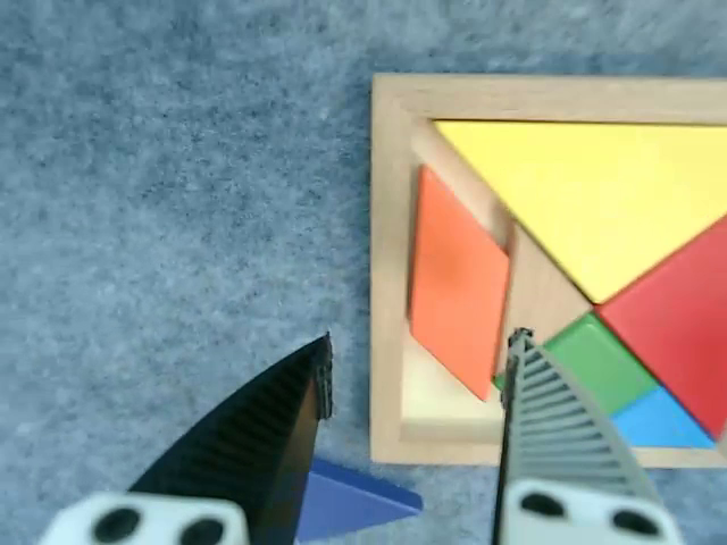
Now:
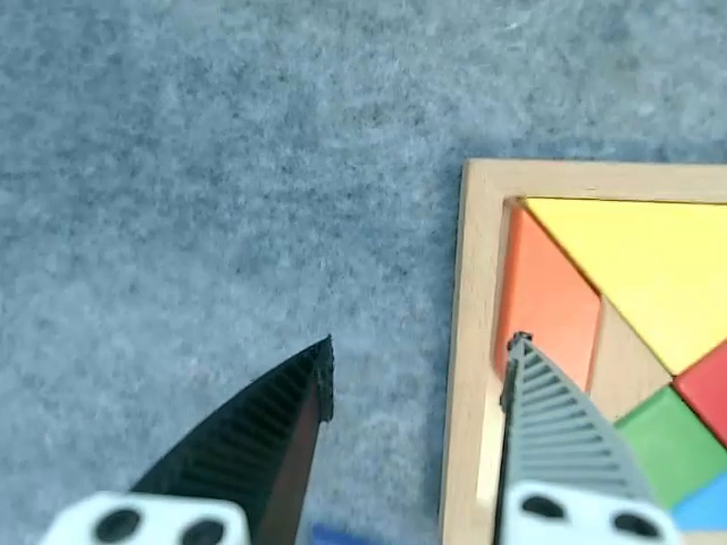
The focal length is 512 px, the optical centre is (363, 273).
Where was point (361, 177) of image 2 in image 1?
[265, 93]
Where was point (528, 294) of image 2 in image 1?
[443, 221]
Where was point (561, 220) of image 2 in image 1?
[477, 147]
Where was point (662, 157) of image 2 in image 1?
[596, 67]
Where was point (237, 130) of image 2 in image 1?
[123, 41]
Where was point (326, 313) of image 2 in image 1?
[241, 240]
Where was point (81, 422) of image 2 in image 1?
[14, 345]
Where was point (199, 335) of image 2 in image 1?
[114, 262]
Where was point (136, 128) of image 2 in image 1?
[15, 41]
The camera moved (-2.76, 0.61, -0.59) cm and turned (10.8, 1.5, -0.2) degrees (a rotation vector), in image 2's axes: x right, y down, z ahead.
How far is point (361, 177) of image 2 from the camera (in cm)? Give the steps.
In image 1: (265, 93)
Lens distortion: small
With the camera's turn undone = (265, 93) rotated by (-10.8, -1.5, 0.2) degrees = (256, 195)
Parallax in x = 256 - 361 = -105 px
Pixels from centre = 256 - 363 = -107 px
Depth = (focal length × move right - pixels from centre × move ahead) / parallax = (512 × (-2.76) - (-107) × (-0.59)) / (-105) = (-1413.12 - 63.13) / (-105) = -1476.25 / (-105) = 14.1 cm
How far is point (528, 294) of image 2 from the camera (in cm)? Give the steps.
In image 1: (443, 221)
Lens distortion: small
With the camera's turn undone = (443, 221) rotated by (-10.8, -1.5, 0.2) degrees = (429, 318)
Parallax in x = 429 - 528 = -99 px
Pixels from centre = 429 - 363 = 66 px
Depth = (focal length × move right - pixels from centre × move ahead) / parallax = (512 × (-2.76) - 66 × (-0.59)) / (-99) = (-1413.12 - (-38.94)) / (-99) = -1374.18 / (-99) = 13.9 cm
